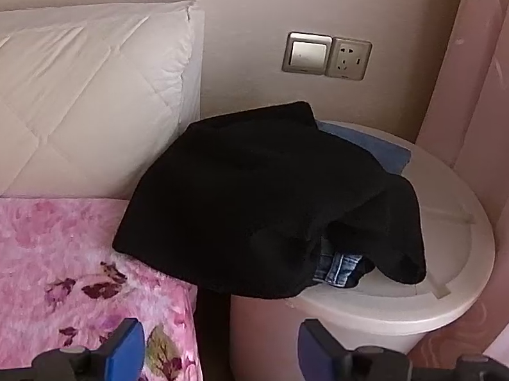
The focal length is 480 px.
Q: For the round white plastic bin at pixel [423, 291], the stationary target, which direction must the crumpled soft black garment at pixel [263, 214] be moved horizontally in the image?
A: right
Q: Would a person carrying the jeans at pixel [338, 266] over to the round white plastic bin at pixel [423, 291] have to move it toward the right or the left side of the photo?
A: right
Q: Is the 0.9 meters opening of the gripper too small for the crumpled soft black garment at pixel [263, 214]? Yes or no?
A: no
Q: If the robot picked up the round white plastic bin at pixel [423, 291], which way would it have to carry it in the image to reach the crumpled soft black garment at pixel [263, 214], down or up?
A: up
